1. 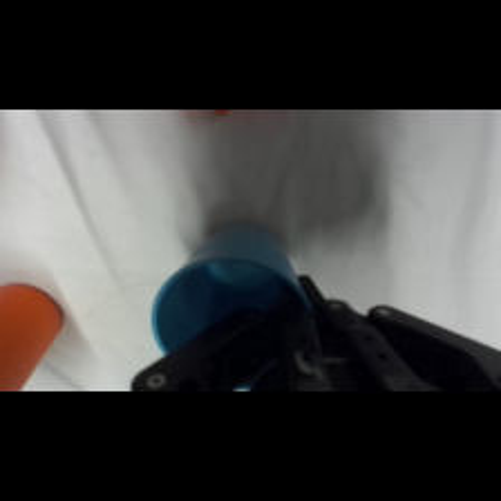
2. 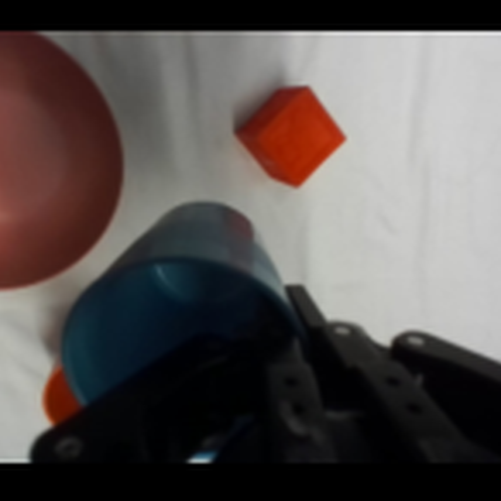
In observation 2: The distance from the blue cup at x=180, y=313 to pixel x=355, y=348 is 4.2 in.
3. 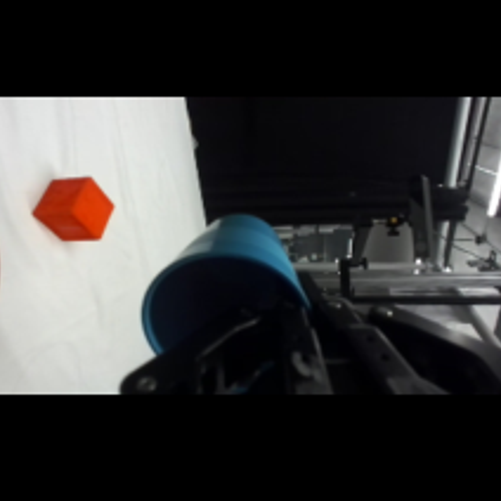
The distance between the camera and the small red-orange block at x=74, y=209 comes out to 12.2 in.
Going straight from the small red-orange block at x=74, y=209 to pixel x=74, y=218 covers 0.5 in.
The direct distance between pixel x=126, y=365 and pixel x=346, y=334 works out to 18.4 in.
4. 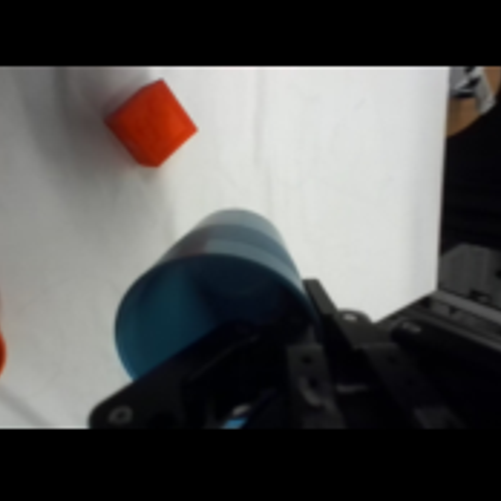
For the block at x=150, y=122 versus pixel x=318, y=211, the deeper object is pixel x=318, y=211.
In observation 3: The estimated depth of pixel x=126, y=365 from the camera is 18.3 in.
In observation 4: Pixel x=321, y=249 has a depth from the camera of 20.8 in.
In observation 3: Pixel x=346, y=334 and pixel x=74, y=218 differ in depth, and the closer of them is pixel x=346, y=334.
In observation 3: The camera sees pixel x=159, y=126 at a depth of 23.1 in.
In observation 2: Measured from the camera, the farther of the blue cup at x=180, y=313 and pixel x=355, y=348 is the blue cup at x=180, y=313.
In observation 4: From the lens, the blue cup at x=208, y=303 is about 7.7 in away.
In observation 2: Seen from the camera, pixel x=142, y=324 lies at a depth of 6.8 in.
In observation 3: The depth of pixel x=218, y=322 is 4.2 in.
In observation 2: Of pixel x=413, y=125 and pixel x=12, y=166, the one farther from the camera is pixel x=413, y=125.
